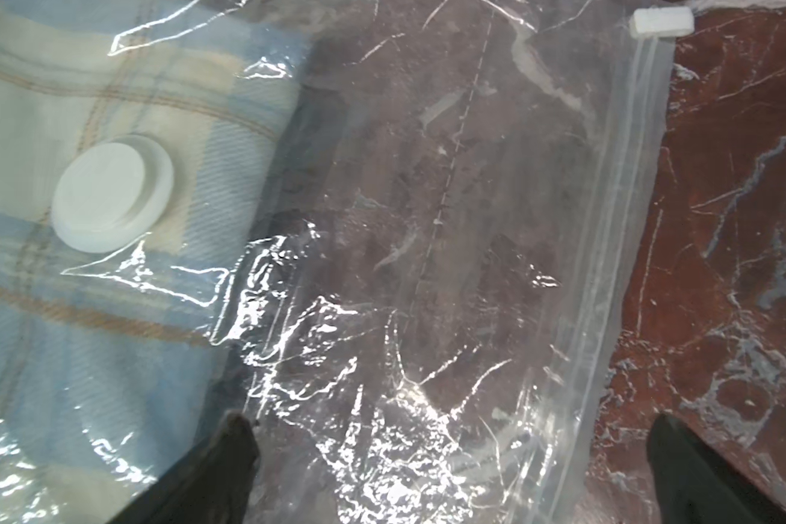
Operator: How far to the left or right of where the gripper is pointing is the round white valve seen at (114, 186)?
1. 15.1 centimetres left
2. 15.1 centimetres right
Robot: 1.
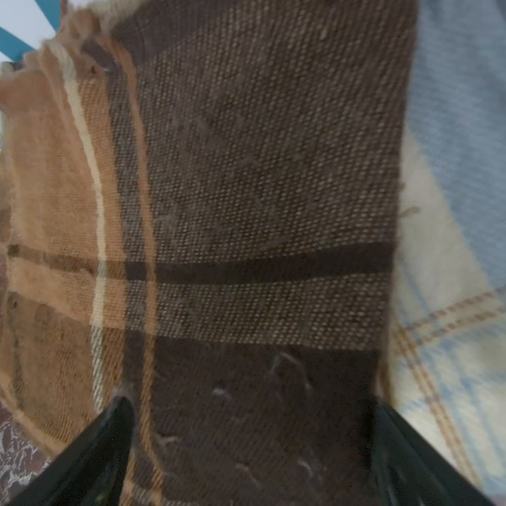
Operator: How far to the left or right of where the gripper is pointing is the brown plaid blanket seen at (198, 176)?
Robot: 2.0 centimetres left
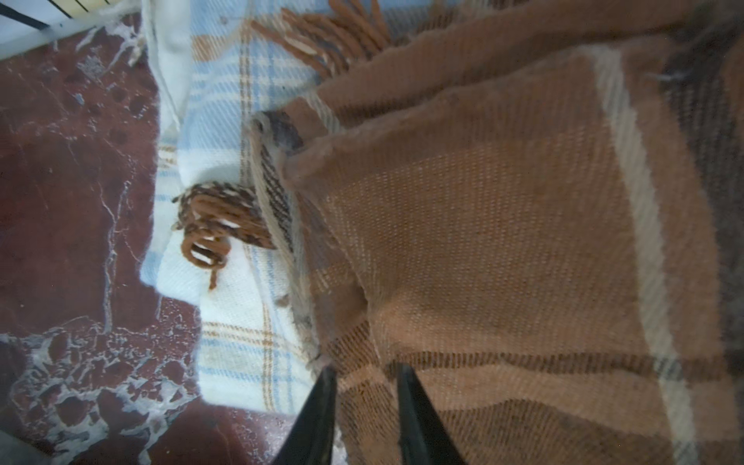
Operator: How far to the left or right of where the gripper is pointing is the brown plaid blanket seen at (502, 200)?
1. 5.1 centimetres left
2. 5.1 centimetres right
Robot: 2.
